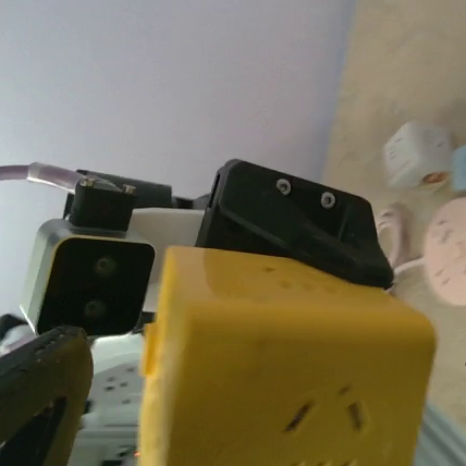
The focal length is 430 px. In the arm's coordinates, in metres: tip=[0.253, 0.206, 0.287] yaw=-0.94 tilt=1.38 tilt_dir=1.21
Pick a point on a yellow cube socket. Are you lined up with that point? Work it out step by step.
Yellow cube socket: at (282, 363)
Spot straight below the gripper: (279, 350)
Offset right in the image ≈ 0.008 m
Offset up in the image ≈ -0.004 m
Image right, in the arm's axes = (cos(yaw), sin(yaw)) = (cos(-0.94), sin(-0.94)) = (0.590, -0.808)
Image up, in the arm's axes = (-sin(yaw), cos(yaw)) = (0.808, 0.590)
Move = offset right × image right + offset up × image up = 0.008 × (0.590, -0.808) + (-0.004) × (0.808, 0.590) = (0.001, -0.009) m
Goal = tip + move = (0.253, 0.206) + (0.001, -0.009) = (0.254, 0.197) m
Length of the move = √(0.001² + (-0.009)²) = 0.009 m
Lined up (within 0.02 m)? 0.009 < 0.02, so yes
